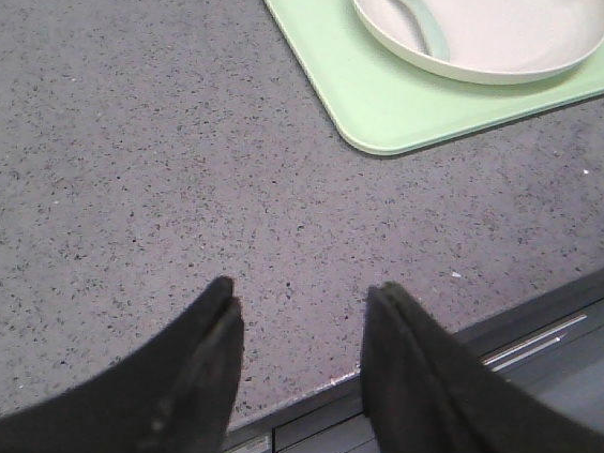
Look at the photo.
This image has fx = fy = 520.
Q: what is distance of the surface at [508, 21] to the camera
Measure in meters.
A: approximately 0.453 meters
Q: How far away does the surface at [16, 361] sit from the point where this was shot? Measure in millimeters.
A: approximately 289 millimeters
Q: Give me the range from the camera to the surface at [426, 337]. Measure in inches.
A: approximately 3.6 inches
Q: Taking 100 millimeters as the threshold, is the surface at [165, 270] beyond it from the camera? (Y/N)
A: Y
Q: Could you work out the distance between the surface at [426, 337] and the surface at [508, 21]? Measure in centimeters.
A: approximately 44.3 centimeters
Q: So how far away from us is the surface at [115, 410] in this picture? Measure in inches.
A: approximately 2.7 inches
